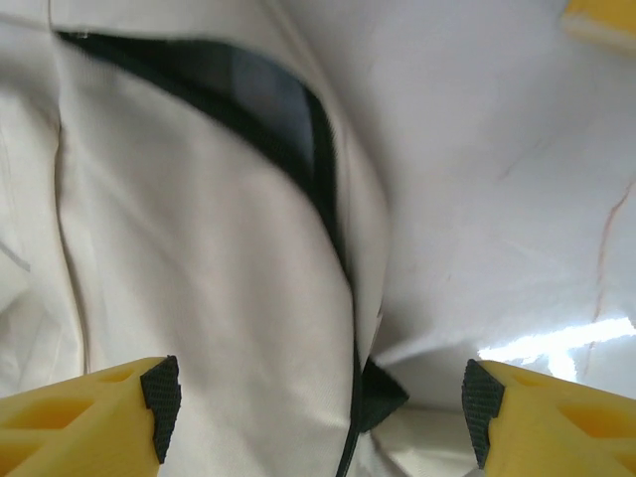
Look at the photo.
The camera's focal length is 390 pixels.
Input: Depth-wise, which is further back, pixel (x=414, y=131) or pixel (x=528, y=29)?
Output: pixel (x=414, y=131)
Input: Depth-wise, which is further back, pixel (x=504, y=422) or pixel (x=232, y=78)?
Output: pixel (x=232, y=78)
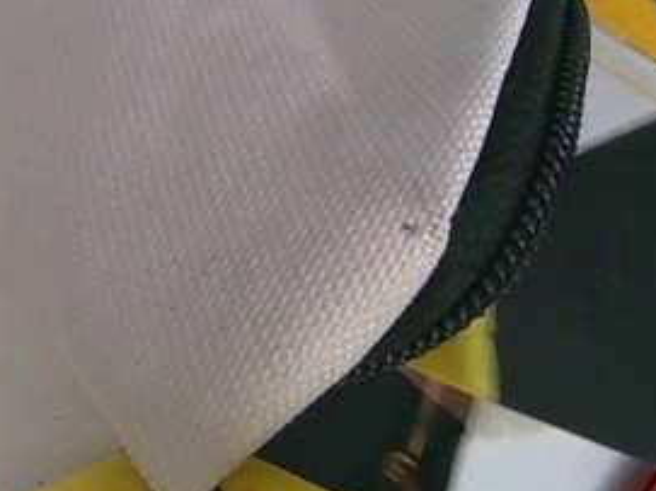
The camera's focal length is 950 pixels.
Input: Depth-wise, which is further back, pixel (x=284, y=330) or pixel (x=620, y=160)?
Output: pixel (x=620, y=160)
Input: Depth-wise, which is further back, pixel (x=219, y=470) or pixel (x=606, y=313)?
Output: pixel (x=606, y=313)
